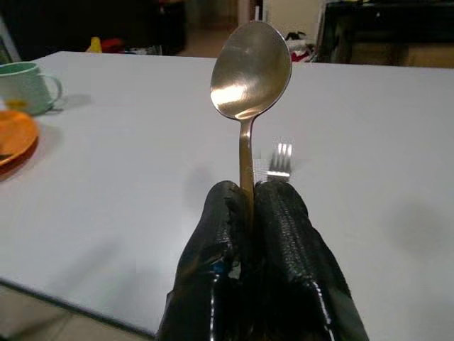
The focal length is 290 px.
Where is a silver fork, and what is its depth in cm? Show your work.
Position in the image: (279, 170)
Edge pixels: (270, 161), (290, 162)
Apparent size = √((290 - 270)² + (162 - 161)²) = 20 px
Real size ≈ 2.3 cm
Distance = focal length · real size / apparent size = 290 · 2.3 / 20 = 33.4 cm
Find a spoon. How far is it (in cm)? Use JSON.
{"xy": [252, 67], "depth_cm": 13.1}
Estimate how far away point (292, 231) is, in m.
0.067
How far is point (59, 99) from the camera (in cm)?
51.7
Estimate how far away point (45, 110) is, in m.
0.495
